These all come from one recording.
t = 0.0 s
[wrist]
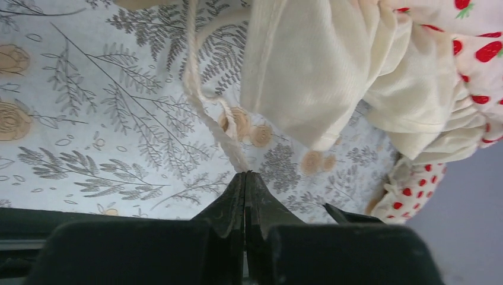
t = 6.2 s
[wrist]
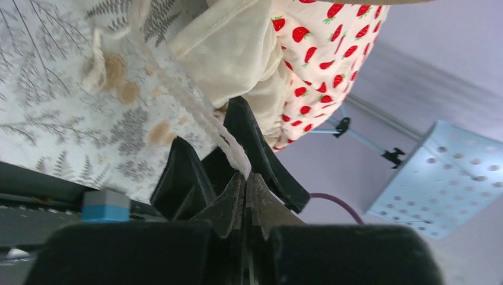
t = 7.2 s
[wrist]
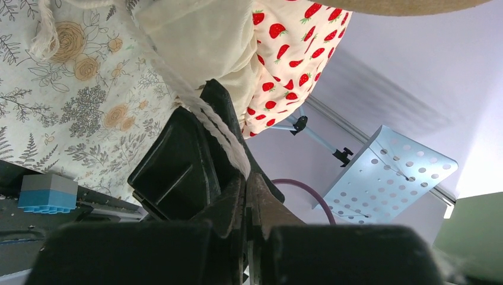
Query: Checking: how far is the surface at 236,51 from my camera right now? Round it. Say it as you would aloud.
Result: Eighteen centimetres
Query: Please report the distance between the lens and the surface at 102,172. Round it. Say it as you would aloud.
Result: Forty-three centimetres
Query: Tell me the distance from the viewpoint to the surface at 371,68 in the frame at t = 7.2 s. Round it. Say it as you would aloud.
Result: Seventy-six centimetres
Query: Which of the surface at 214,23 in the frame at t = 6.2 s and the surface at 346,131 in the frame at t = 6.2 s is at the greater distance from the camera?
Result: The surface at 346,131 in the frame at t = 6.2 s
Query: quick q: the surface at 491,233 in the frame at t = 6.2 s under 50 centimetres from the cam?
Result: No
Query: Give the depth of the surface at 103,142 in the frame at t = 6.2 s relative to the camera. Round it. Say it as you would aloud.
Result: Thirty centimetres
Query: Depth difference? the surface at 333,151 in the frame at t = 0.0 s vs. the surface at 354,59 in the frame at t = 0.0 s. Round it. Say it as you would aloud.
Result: Twenty-seven centimetres
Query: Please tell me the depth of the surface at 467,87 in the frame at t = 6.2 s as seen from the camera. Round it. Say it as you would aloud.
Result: Sixty-eight centimetres
